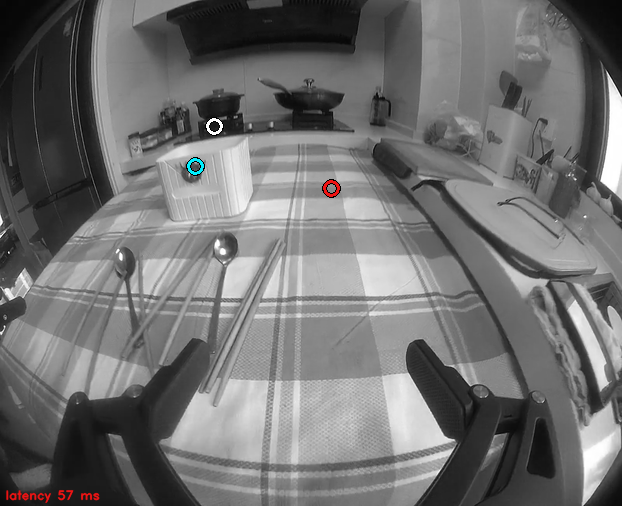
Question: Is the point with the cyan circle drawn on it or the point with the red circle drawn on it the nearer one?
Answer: the point with the cyan circle drawn on it

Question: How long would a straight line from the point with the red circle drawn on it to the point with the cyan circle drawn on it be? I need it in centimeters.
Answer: 28.3 cm

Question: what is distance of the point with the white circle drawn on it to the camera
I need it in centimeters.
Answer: 89.0 cm

